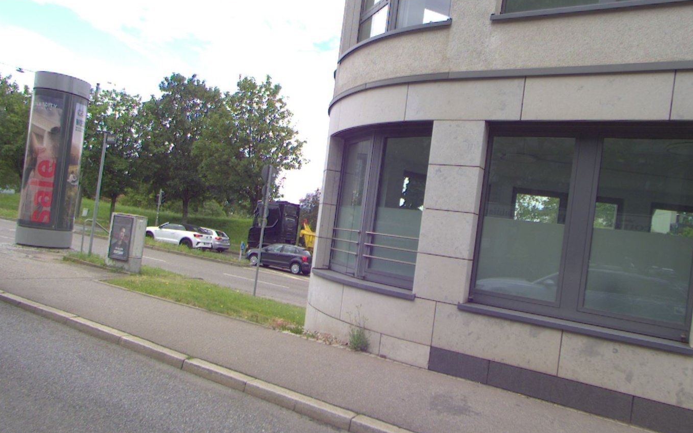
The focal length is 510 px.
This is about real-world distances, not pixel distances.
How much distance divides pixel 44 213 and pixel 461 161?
1308 centimetres

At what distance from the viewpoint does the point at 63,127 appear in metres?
14.4

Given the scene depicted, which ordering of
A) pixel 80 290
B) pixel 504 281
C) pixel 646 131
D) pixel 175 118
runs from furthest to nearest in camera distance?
pixel 175 118, pixel 80 290, pixel 504 281, pixel 646 131

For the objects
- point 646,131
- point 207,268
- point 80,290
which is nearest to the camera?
point 646,131

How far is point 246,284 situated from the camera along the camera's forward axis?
20.3 m

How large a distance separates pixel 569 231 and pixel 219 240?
29.0 m

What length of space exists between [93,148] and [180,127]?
24.8 feet

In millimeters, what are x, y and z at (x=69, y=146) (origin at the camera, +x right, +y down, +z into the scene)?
(-7998, -1928, 14664)

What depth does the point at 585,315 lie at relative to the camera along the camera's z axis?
202 inches

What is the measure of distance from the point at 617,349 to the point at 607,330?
0.19m

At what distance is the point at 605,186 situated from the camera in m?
5.16

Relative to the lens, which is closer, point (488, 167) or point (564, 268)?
point (564, 268)

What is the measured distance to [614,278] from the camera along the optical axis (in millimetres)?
5081

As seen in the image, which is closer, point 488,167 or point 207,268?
point 488,167

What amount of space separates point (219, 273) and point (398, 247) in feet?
55.1

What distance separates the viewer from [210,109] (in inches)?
1682

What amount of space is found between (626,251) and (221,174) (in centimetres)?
3432

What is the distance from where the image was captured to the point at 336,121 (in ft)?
24.7

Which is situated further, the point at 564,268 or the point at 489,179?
the point at 489,179

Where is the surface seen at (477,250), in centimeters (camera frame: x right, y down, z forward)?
(150, 37, 576)

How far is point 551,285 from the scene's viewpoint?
5.32 m

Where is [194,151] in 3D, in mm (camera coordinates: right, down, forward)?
(-10794, -4403, 36022)

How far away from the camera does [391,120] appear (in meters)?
6.31
